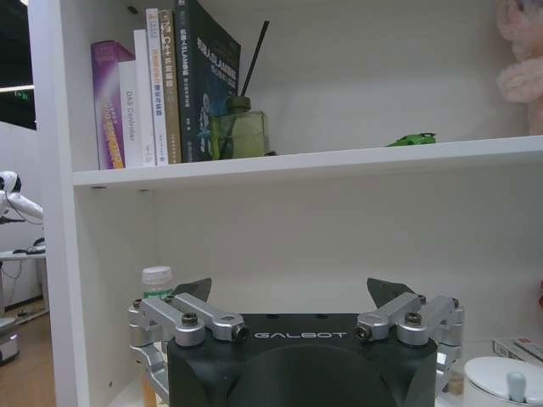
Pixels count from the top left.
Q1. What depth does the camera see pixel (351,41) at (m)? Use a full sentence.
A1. The distance between the lens and pixel (351,41) is 0.634m.

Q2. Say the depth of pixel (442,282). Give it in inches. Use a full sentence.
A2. Relative to the camera, pixel (442,282) sits at a depth of 24.6in.

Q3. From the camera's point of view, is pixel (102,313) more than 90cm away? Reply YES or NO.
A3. NO

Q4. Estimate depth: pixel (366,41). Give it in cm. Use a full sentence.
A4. Seen from the camera, pixel (366,41) lies at a depth of 63.1cm.

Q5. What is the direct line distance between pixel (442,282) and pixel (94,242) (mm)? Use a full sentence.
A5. The distance from pixel (442,282) to pixel (94,242) is 606mm.

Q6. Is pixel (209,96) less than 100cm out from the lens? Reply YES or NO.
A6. YES

